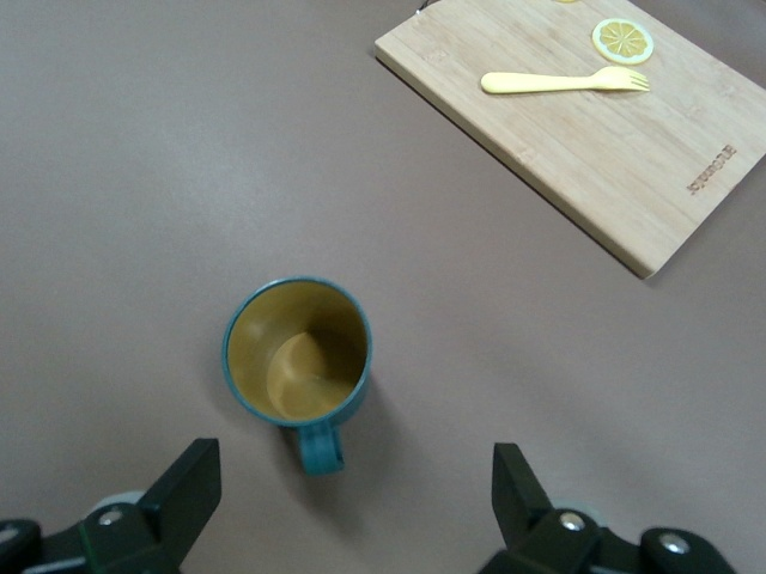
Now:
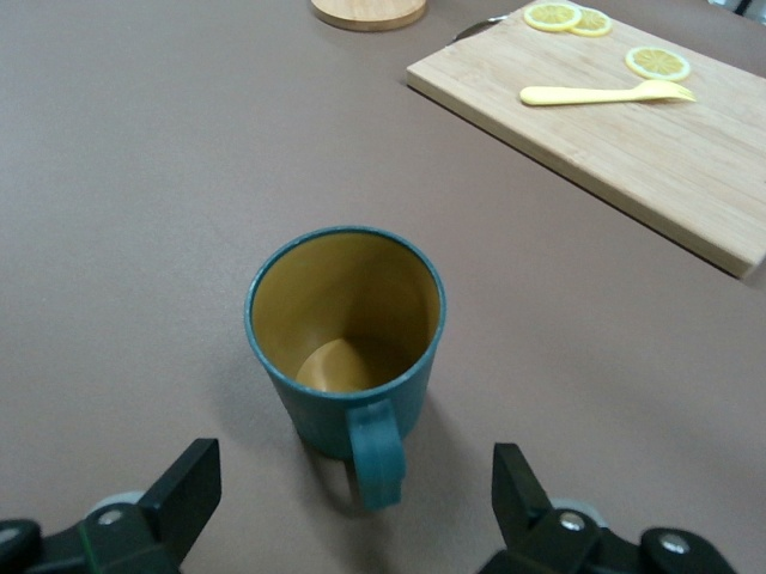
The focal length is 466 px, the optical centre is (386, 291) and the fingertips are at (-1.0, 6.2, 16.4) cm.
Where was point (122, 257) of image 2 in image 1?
[114, 247]
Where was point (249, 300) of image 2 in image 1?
[226, 339]
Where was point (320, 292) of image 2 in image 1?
[283, 312]
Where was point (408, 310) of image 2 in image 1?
[354, 326]
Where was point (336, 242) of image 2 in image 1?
[293, 286]
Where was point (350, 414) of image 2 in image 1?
[300, 431]
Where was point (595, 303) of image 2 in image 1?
[520, 301]
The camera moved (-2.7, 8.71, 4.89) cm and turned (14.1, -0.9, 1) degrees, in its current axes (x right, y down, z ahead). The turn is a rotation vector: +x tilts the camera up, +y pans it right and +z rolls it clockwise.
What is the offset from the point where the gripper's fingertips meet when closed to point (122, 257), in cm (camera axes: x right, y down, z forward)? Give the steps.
In image 1: (114, 247)
Lens distortion: small
Corrected for the turn = (114, 247) rotated by (-14.1, 0.9, -1) degrees = (122, 367)
Disparity in y = 367 - 257 = 110 px
Pixels from centre = 367 - 291 = 76 px
Depth = (focal length * move down - pixels from centre * move ahead) / disparity = (466 * 8.71 - 76 * 4.89) / 110 = (4058.86 - 371.64) / 110 = 3687.22 / 110 = 33.5 cm
Right of the camera ≈ -19.2 cm
Down from the camera ≈ -2.5 cm
Offset = (right, down, depth) - fingertips = (-19.2, -2.5, 33.5) - (-1.0, 6.2, 16.4) = (-18.2, -8.7, 17.1) cm
If I closed now, would that point be between the fingertips? no
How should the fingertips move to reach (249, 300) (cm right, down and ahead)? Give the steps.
In image 1: (226, 339)
Lens distortion: small
Corrected for the turn = (226, 339) rotated by (-14.1, 0.9, -1) degrees = (227, 463)
Disparity in y = 463 - 300 = 163 px
Pixels from centre = 463 - 291 = 172 px
Depth = (focal length * move down - pixels from centre * move ahead) / disparity = (466 * 8.71 - 172 * 4.89) / 163 = (4058.86 - 841.08) / 163 = 3217.78 / 163 = 19.7 cm
Right of the camera = (x - centre x) * depth / focal length = (249 - 386) * 19.7 / 466 = -5.8 cm
Down from the camera = (y - centre y) * depth / focal length = (300 - 291) * 19.7 / 466 = 0.4 cm
Offset = (right, down, depth) - fingertips = (-5.8, 0.4, 19.7) - (-1.0, 6.2, 16.4) = (-4.8, -5.8, 3.3) cm
If I closed now, would that point be between the fingertips? no
